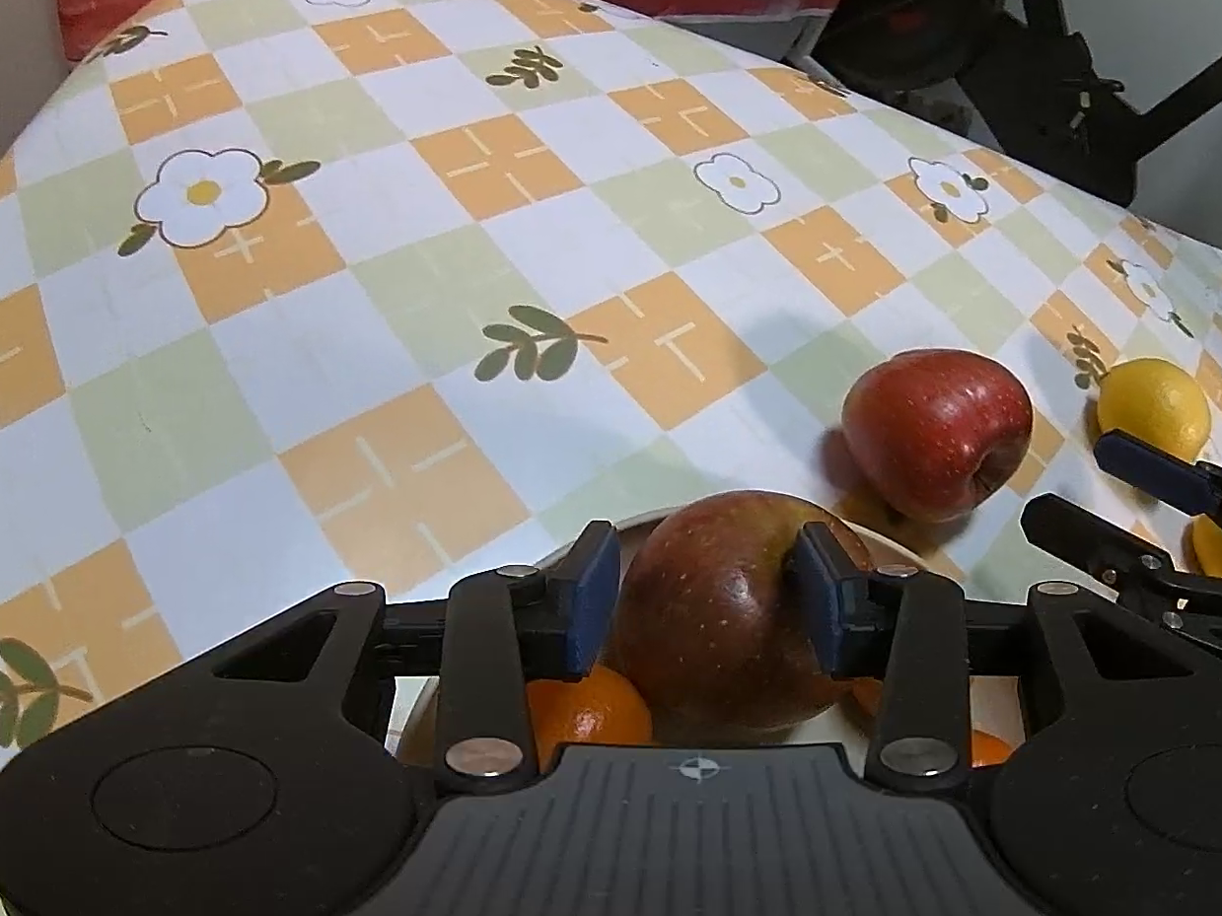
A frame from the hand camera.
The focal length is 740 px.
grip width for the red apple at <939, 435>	0.062 m
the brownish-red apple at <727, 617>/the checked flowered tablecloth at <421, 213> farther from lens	the checked flowered tablecloth
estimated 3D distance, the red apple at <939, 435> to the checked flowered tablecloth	0.201 m
